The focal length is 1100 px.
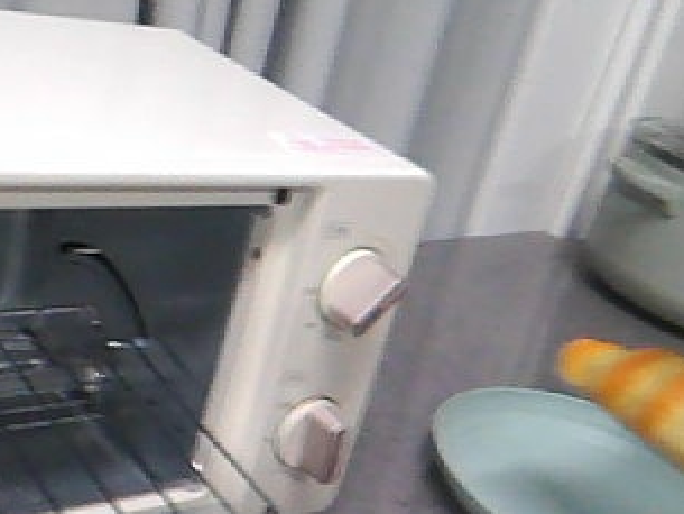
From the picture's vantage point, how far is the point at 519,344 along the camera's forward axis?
83.8cm

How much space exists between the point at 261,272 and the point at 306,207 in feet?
0.117

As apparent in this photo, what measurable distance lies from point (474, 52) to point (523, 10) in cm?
5.7

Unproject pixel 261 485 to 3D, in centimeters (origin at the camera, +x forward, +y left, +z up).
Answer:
(49.0, 3.6, -10.2)

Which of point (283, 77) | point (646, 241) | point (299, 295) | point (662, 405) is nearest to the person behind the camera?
point (299, 295)

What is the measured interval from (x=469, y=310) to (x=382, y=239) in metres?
0.412

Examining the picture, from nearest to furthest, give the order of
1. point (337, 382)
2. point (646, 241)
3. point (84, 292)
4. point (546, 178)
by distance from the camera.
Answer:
point (337, 382), point (84, 292), point (646, 241), point (546, 178)

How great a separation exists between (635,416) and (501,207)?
56.6cm

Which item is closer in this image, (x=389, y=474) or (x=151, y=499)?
(x=151, y=499)

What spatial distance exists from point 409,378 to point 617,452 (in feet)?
0.443

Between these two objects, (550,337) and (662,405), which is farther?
(550,337)

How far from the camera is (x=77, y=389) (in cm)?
57.4

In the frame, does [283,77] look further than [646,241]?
No

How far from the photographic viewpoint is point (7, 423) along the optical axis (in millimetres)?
528

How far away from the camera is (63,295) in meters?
0.607

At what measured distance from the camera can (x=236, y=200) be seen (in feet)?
1.368

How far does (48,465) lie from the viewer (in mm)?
505

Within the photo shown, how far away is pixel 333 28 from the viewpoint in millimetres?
850

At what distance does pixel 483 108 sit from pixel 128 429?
58.3 cm

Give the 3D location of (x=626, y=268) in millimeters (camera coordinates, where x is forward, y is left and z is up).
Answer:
(968, -235, -10)

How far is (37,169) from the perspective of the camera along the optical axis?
351 mm

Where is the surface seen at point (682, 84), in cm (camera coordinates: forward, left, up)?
(116.1, -33.1, 16.8)

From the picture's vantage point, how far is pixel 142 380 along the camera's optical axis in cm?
59.2
